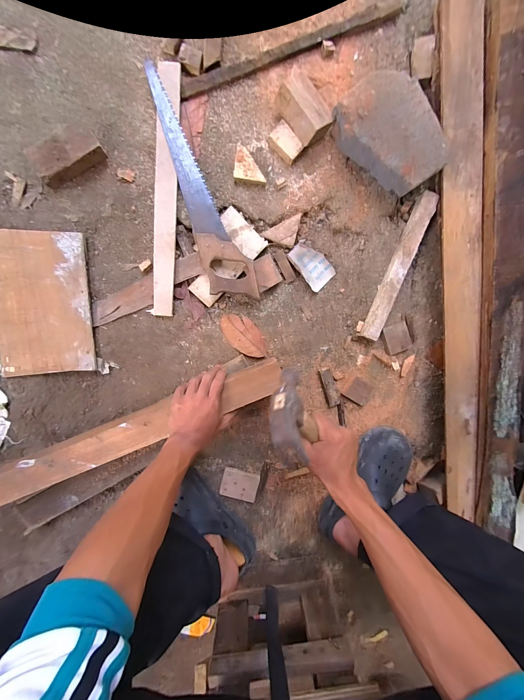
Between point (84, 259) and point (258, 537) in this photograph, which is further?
point (258, 537)

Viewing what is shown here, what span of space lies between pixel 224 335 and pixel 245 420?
189 millimetres

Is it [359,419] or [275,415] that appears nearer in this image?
[275,415]

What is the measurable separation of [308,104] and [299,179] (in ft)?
0.357

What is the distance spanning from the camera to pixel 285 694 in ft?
0.964

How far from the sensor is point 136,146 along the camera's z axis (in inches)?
19.65

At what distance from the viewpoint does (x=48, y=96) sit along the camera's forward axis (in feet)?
1.572

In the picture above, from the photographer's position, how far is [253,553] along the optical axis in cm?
55.9

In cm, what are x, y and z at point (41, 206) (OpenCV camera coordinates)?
(-41.1, -26.7, 50.4)

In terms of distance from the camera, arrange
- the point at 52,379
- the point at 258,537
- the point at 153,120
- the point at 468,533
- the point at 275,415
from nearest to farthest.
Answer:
the point at 275,415 → the point at 468,533 → the point at 153,120 → the point at 52,379 → the point at 258,537

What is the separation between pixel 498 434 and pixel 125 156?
89.9 cm

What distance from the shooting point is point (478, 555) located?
394 mm

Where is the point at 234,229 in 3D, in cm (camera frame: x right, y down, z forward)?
(-5.4, -24.0, 53.7)

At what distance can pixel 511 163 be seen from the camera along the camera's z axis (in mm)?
484

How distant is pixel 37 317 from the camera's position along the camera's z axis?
0.517 metres

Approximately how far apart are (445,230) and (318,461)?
19.35 inches

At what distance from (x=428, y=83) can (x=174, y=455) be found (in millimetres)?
817

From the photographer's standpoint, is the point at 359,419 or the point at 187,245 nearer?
the point at 187,245

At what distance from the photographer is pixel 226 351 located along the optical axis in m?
0.571

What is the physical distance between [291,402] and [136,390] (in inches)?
14.97

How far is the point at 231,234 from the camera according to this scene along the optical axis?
537 mm

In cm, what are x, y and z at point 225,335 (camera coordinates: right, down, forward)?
(-7.7, -3.0, 56.6)

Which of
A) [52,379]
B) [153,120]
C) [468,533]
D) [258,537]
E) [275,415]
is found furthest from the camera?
[258,537]
